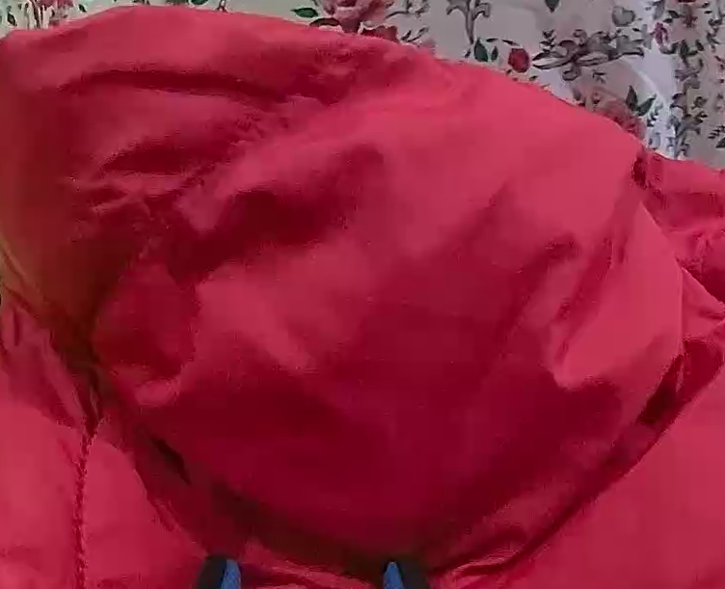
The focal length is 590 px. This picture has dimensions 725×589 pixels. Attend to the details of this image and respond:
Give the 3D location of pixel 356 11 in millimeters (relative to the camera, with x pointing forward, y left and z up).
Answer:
(247, 0, 129)

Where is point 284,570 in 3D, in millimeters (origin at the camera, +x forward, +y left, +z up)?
(114, 16, -58)

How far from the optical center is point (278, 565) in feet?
0.377

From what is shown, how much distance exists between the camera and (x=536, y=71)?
0.269 m

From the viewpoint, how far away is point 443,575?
4.57 inches

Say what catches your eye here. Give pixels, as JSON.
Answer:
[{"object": "red quilted hooded jacket", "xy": [431, 331]}]

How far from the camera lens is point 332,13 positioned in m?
0.247

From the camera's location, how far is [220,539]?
0.116m

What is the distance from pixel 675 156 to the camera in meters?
0.299

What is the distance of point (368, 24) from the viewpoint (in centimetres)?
25.2

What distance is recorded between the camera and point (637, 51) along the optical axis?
260 millimetres
